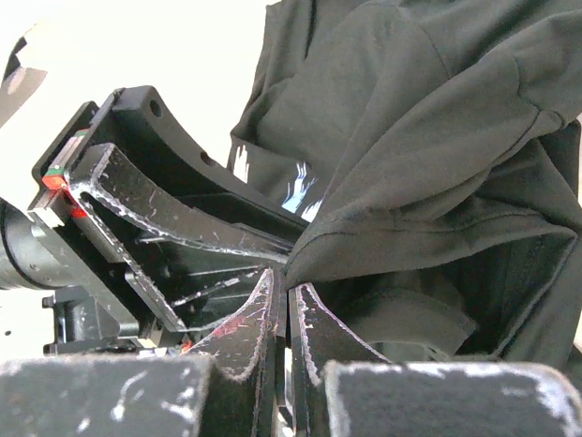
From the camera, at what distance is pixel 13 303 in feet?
1.265

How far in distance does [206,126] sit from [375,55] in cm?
27.9

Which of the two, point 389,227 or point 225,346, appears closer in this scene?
point 225,346

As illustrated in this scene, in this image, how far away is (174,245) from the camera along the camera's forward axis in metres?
0.166

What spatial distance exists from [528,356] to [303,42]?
0.301m

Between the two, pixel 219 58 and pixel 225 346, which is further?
pixel 219 58

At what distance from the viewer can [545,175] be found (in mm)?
218

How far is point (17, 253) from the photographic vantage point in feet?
0.574

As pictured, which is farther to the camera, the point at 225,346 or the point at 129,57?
the point at 129,57

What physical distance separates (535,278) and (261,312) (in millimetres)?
189

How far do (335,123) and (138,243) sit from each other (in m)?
0.220

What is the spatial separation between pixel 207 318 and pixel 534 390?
0.172m

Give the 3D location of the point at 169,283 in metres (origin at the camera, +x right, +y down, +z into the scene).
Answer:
(-0.053, 0.028, 0.176)

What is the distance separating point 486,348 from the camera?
0.234 meters

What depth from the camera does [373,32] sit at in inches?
11.67

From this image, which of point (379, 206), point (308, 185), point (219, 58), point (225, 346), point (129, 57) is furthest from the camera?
point (129, 57)

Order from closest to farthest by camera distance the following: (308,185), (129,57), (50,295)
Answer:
(308,185) < (50,295) < (129,57)

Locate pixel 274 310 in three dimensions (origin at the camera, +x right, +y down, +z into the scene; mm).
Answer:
(-4, 24, 104)

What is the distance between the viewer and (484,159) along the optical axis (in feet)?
0.587

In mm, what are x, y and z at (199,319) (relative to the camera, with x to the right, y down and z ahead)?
(-43, 47, 189)

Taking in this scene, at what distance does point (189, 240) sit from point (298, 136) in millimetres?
229

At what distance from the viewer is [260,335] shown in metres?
0.086

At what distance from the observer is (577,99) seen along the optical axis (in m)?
0.208
